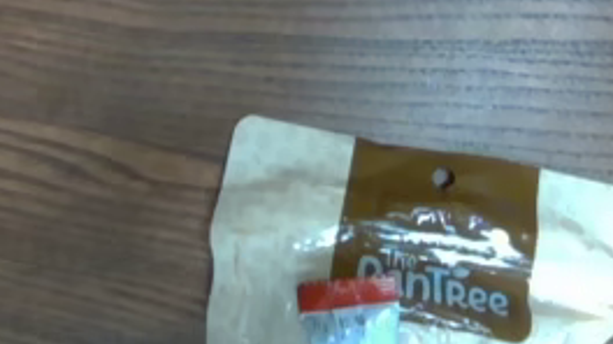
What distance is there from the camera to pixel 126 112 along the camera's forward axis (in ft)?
0.910

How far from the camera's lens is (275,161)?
0.275 meters

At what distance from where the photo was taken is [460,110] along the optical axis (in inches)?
10.81

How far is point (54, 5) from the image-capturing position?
0.901 ft

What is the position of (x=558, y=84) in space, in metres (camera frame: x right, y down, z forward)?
(0.093, -0.032, 0.273)

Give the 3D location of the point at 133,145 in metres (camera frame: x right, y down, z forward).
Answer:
(-0.063, -0.010, 0.278)

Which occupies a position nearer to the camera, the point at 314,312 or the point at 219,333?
the point at 314,312

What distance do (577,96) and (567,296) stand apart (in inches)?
2.86

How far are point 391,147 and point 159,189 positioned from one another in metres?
0.086

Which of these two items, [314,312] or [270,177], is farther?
[270,177]

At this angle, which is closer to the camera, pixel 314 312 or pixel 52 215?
pixel 314 312

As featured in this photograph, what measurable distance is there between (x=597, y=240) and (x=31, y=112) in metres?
0.212

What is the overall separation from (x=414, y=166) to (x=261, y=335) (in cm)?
8.3

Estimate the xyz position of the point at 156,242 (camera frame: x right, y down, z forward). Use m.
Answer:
(-0.055, 0.026, 0.281)

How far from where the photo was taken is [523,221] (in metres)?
0.267

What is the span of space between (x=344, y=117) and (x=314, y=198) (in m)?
0.032

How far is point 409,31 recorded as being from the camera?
27.3cm

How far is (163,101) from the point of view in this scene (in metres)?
0.277

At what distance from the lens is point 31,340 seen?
0.934 ft

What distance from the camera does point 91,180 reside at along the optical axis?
28.0 cm
